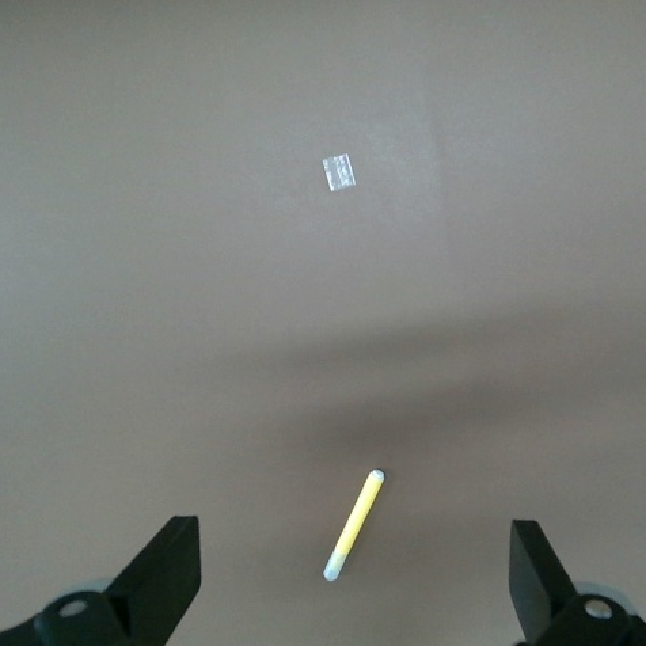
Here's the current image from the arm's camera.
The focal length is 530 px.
gripper approach distance the thin yellow marker pen at 375,481 ... 14.1 inches
